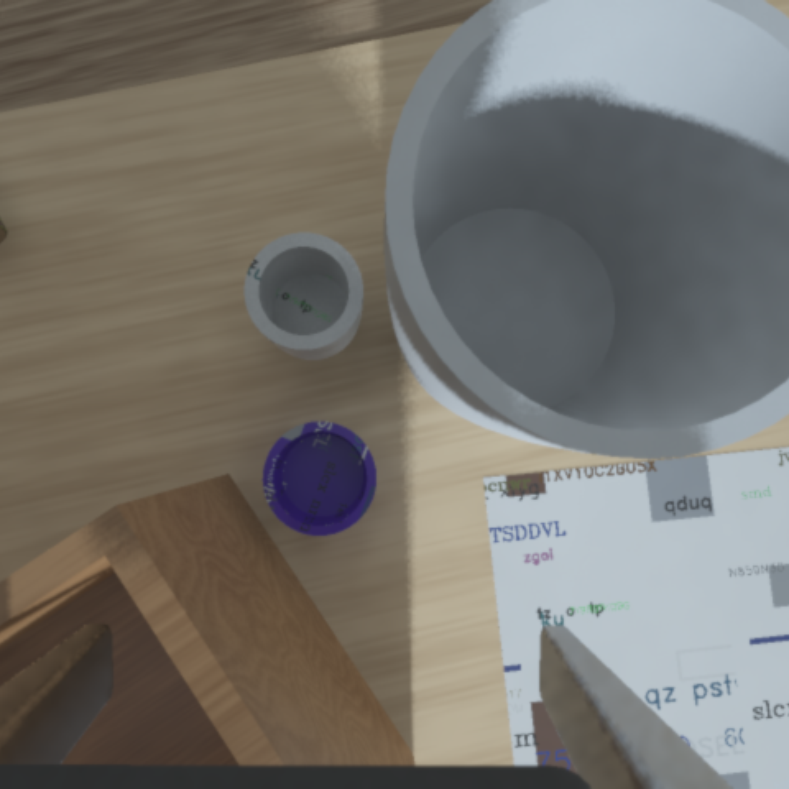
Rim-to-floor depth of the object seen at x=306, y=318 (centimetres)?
around 2.6cm
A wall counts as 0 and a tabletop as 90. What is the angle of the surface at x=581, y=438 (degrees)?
around 89°
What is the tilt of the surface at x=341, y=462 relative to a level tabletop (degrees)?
around 0°
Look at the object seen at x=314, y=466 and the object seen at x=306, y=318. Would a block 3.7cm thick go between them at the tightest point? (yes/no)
no
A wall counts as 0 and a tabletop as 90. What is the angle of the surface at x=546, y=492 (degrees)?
around 90°
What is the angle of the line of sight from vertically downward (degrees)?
around 5°
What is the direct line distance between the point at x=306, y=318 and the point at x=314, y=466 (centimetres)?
around 4.6cm
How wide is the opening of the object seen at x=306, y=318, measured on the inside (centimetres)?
around 2.4cm
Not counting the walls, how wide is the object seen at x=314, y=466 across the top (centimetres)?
around 2.7cm
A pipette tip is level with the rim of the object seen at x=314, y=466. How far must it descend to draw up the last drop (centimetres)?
around 1.4cm
